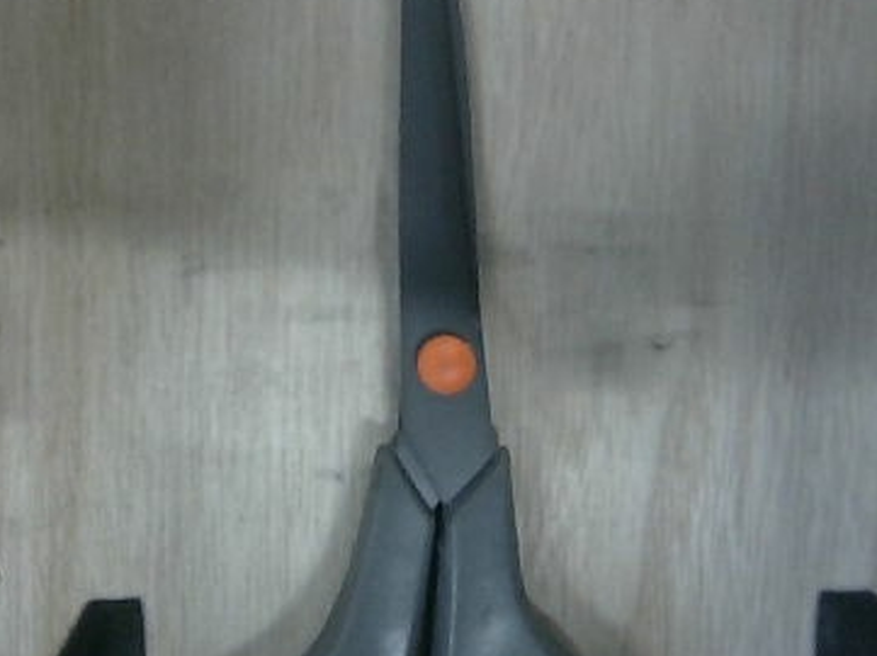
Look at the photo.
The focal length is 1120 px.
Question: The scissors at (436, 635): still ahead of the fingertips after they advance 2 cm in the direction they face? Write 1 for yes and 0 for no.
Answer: 1

